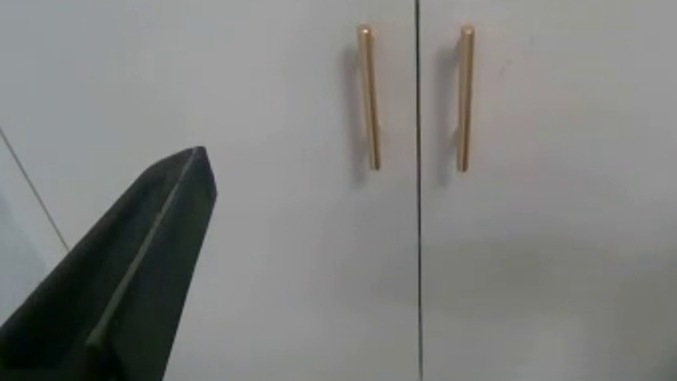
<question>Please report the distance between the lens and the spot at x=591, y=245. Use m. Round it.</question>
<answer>Around 0.70 metres.</answer>
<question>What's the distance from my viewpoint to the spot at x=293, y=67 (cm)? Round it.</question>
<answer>Around 57 centimetres.</answer>
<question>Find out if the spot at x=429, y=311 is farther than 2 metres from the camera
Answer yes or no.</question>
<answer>No.</answer>
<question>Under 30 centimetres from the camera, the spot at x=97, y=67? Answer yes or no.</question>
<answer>No.</answer>
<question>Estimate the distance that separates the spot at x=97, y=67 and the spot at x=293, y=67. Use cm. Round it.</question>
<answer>Around 17 centimetres.</answer>
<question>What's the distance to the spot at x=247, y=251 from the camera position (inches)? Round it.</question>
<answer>Around 30 inches.</answer>
